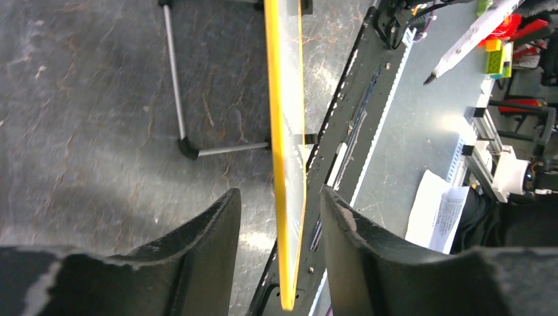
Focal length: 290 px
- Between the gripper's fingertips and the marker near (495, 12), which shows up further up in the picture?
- In the picture, the marker near (495, 12) appears further up.
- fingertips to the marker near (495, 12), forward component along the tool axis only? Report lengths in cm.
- It's 6.8 cm.
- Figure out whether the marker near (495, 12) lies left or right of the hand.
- The answer is right.
